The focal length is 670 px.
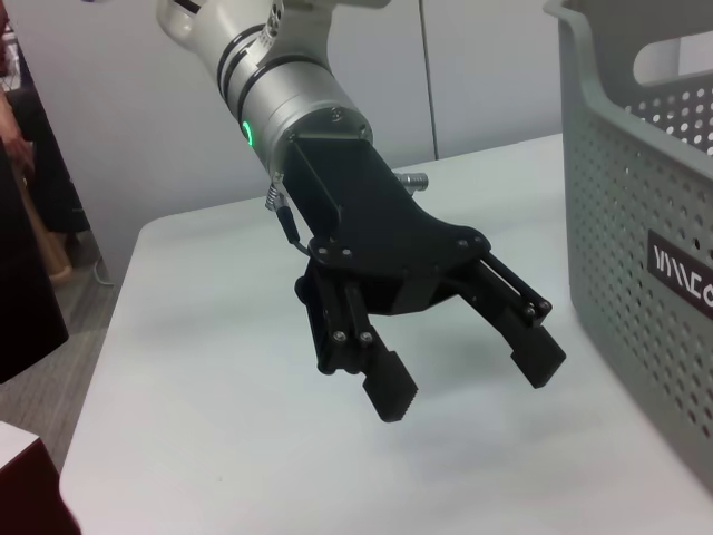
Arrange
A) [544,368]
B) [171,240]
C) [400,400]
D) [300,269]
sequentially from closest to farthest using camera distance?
[400,400]
[544,368]
[300,269]
[171,240]

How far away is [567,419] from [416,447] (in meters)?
0.08

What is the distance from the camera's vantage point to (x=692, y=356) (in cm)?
29.0

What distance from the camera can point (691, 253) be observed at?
0.899 feet

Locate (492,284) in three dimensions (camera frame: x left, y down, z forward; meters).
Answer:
(-0.058, 0.006, 0.304)

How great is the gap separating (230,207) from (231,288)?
0.18 meters

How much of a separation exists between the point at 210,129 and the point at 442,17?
0.895 feet

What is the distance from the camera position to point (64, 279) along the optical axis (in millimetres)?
2419

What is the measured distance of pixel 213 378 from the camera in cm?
45.5

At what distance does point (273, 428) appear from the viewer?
400mm

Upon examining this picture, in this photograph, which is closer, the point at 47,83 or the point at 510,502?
the point at 510,502

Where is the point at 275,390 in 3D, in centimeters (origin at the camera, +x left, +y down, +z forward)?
(5.6, 7.6, 43.1)

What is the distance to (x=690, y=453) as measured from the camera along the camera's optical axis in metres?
0.32

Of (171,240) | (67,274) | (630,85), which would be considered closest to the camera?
(630,85)

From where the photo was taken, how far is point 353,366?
0.27 meters

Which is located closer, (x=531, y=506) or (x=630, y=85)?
(x=531, y=506)

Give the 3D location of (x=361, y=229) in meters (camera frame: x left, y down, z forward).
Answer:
(0.001, -0.019, 0.300)

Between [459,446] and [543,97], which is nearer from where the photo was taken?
[459,446]

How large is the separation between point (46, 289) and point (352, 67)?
404 mm

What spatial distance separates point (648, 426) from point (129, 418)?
30.8 centimetres

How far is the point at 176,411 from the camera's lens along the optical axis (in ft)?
1.41

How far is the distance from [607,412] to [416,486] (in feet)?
0.36

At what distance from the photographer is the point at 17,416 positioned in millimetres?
1756
